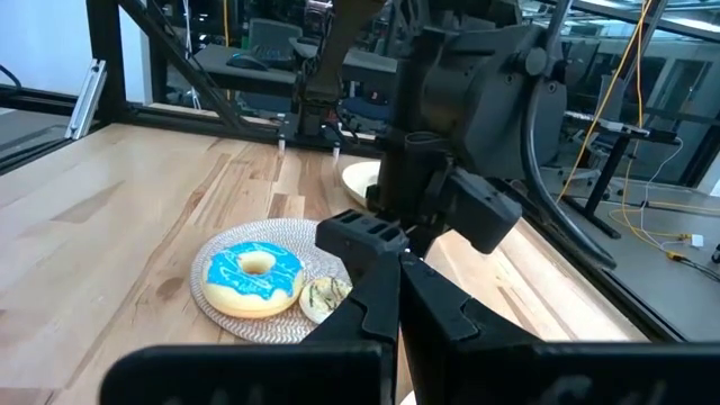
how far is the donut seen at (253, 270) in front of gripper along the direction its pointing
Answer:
Approx. 18.1 centimetres.
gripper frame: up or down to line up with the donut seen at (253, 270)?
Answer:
Down.
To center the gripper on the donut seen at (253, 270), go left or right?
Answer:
Left.
